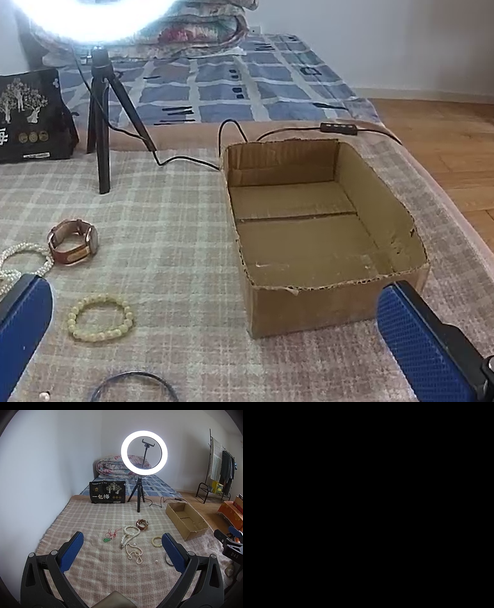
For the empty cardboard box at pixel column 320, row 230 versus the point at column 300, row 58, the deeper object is the point at column 300, row 58.
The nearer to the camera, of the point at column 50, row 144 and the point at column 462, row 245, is the point at column 462, row 245.
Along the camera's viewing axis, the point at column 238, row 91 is 94 cm out.
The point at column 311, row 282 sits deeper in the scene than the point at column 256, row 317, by 6 cm.
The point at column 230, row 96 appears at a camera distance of 91 cm.
